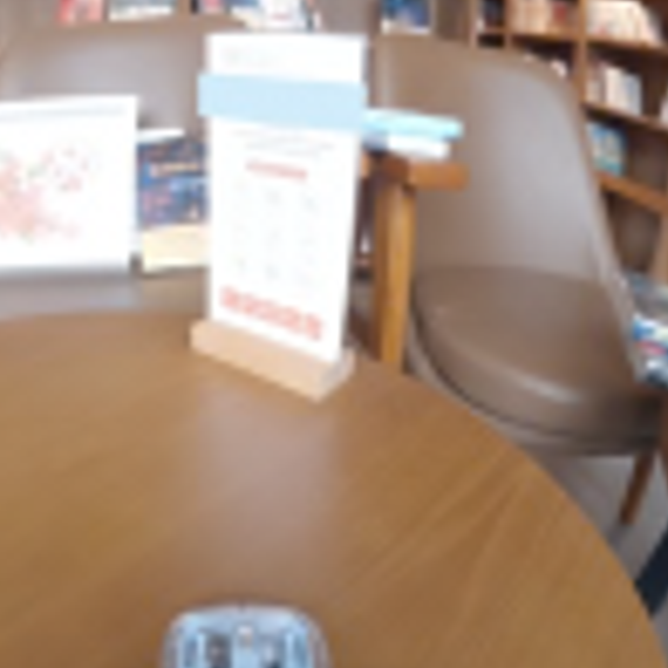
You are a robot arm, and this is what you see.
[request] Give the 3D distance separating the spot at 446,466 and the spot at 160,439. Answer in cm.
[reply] About 16.1 cm.
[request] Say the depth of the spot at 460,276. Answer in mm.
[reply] About 950 mm.
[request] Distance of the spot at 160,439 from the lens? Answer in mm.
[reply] About 317 mm.
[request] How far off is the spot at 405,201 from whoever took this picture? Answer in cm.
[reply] About 72.1 cm.
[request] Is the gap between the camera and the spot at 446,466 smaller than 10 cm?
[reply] No.
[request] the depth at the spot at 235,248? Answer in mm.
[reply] About 387 mm.
